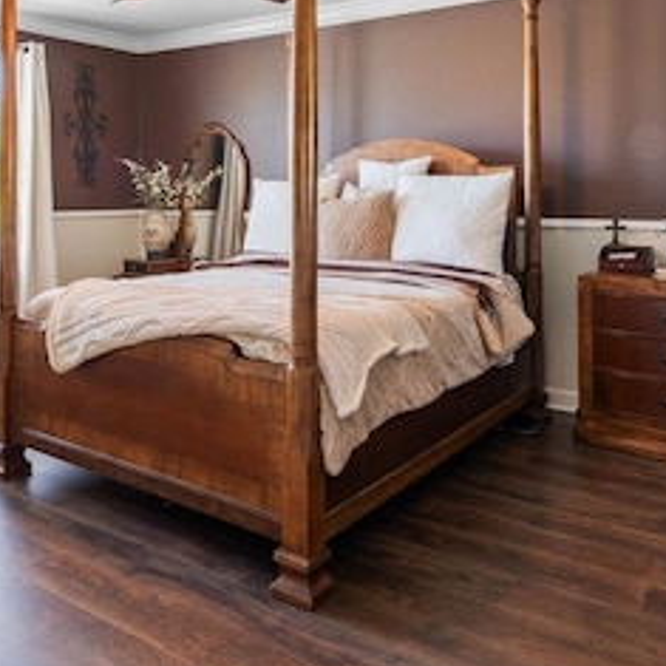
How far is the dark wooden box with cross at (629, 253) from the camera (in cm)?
362.5
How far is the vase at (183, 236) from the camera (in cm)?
554.1
